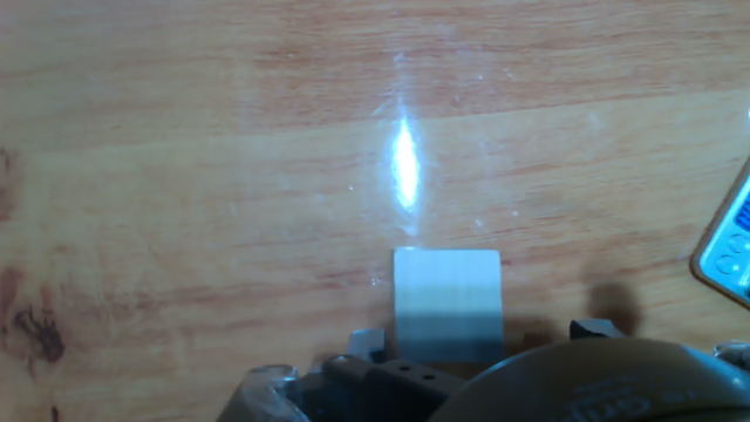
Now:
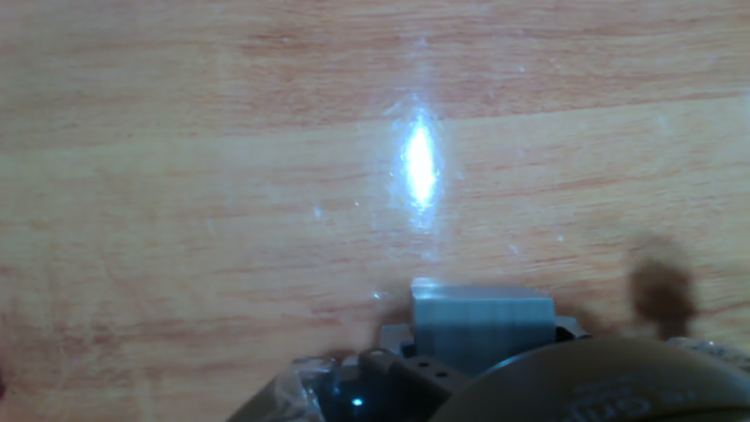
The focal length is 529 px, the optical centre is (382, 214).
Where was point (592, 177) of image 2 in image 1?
[539, 163]
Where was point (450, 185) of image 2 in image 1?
[426, 172]
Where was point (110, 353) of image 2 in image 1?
[152, 314]
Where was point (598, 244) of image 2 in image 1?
[545, 217]
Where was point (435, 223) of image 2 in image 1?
[415, 203]
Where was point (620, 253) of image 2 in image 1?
[562, 224]
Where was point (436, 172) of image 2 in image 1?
[415, 162]
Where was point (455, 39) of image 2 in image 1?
[428, 54]
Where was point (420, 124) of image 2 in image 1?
[400, 123]
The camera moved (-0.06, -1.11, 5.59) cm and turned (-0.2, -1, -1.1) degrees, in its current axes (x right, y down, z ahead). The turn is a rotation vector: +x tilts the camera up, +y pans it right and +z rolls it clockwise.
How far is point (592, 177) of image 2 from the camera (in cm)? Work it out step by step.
Match in image 1: (539, 163)
Lens distortion: small
Without the rotation = (539, 163) rotated by (0.2, 1, 1.1) degrees = (550, 164)
Parallax in x = 550 − 592 = -42 px
Pixels from centre = 550 − 382 = 168 px
Depth = (focal length × move right − pixels from centre × move ahead) ÷ parallax = (529 × (-0.06) − 168 × 5.59) ÷ (-42) = (-31.74 − 939.12) ÷ (-42) = -970.86 ÷ (-42) = 23.1 cm
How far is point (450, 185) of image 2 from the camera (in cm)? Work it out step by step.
Match in image 1: (426, 172)
Lens distortion: small
Without the rotation = (426, 172) rotated by (0.2, 1, 1.1) degrees = (436, 171)
Parallax in x = 436 − 450 = -14 px
Pixels from centre = 436 − 382 = 54 px
Depth = (focal length × move right − pixels from centre × move ahead) ÷ parallax = (529 × (-0.06) − 54 × 5.59) ÷ (-14) = (-31.74 − 301.86) ÷ (-14) = -333.6 ÷ (-14) = 23.8 cm
